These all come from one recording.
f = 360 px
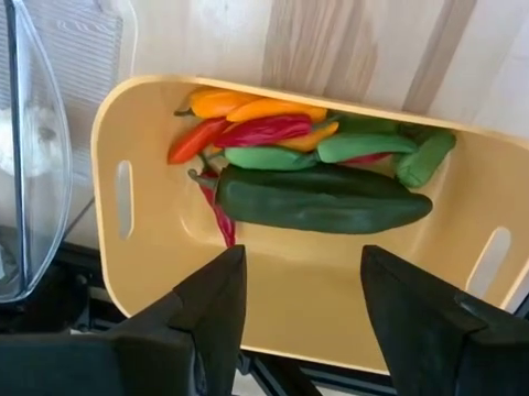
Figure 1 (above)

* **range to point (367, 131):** 19.9 centimeters.
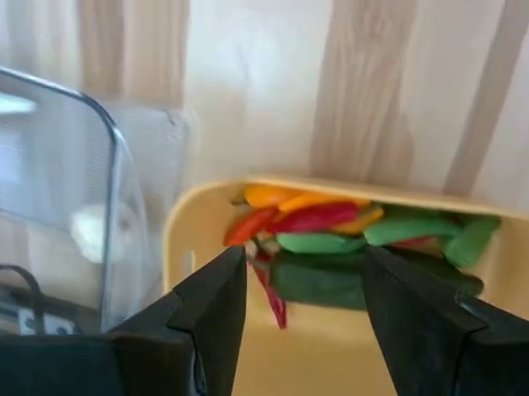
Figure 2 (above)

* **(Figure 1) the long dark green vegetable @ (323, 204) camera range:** 20.9 centimeters.
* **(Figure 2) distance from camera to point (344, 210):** 21.1 centimeters.
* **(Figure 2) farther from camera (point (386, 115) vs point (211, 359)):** Point (386, 115).
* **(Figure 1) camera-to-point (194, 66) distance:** 21.4 centimeters.
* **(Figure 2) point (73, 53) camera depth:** 24.6 centimeters.
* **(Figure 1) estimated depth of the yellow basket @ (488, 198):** 18.6 centimeters.
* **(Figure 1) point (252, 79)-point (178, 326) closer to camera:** Point (178, 326).
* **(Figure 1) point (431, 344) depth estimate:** 6.8 centimeters.
